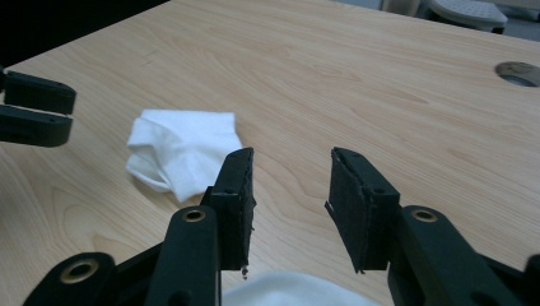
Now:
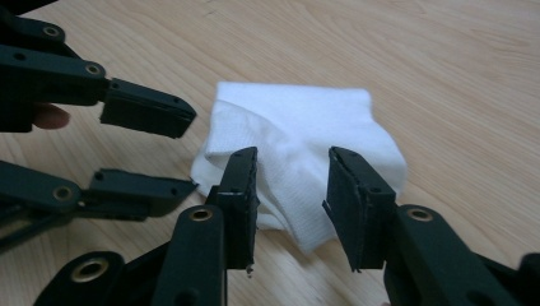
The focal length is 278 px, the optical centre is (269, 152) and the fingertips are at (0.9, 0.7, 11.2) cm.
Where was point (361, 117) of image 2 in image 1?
[227, 130]
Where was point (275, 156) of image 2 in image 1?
[168, 149]
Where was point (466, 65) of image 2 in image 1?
[305, 86]
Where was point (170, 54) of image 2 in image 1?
[118, 92]
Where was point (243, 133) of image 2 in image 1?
[150, 135]
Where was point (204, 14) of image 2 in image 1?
[144, 64]
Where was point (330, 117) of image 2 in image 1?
[209, 129]
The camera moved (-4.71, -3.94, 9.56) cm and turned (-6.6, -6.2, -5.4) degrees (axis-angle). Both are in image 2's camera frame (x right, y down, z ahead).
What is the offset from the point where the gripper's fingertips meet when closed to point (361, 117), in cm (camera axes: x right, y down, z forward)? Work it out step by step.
Match in image 1: (227, 130)
Lens distortion: small
Corrected for the turn = (227, 130) rotated by (6.6, 6.2, 5.4) degrees = (261, 95)
Parallax in x = 261 - 361 = -100 px
Pixels from centre = 261 - 269 = -8 px
Depth = (focal length * move right - pixels from centre * move ahead) / parallax = (278 * (-4.71) - (-8) * 9.56) / (-100) = (-1309.38 - (-76.48)) / (-100) = -1232.9 / (-100) = 12.3 cm
Right of the camera = (x - centre x) * depth / focal length = (361 - 269) * 12.3 / 278 = 4.1 cm
Down from the camera = (y - centre y) * depth / focal length = (117 - 152) * 12.3 / 278 = -1.5 cm
From the fingertips = (right, down, depth) - fingertips = (4.1, -1.5, 12.3) - (0.9, 0.7, 11.2) = (3.2, -2.2, 1.1) cm
Would closing now pinch that exact spot? no
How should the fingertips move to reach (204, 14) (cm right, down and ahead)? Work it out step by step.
Match in image 1: (144, 64)
Lens distortion: small
Corrected for the turn = (144, 64) rotated by (6.6, 6.2, 5.4) degrees = (184, 21)
Parallax in x = 184 - 204 = -20 px
Pixels from centre = 184 - 269 = -85 px
Depth = (focal length * move right - pixels from centre * move ahead) / parallax = (278 * (-4.71) - (-85) * 9.56) / (-20) = (-1309.38 - (-812.6)) / (-20) = -496.78 / (-20) = 24.8 cm
Right of the camera ~ -5.9 cm
Down from the camera ~ -12.4 cm
From the fingertips = (right, down, depth) - fingertips = (-5.9, -12.4, 24.8) - (0.9, 0.7, 11.2) = (-6.8, -13.1, 13.6) cm
Would closing now pinch that exact spot? no
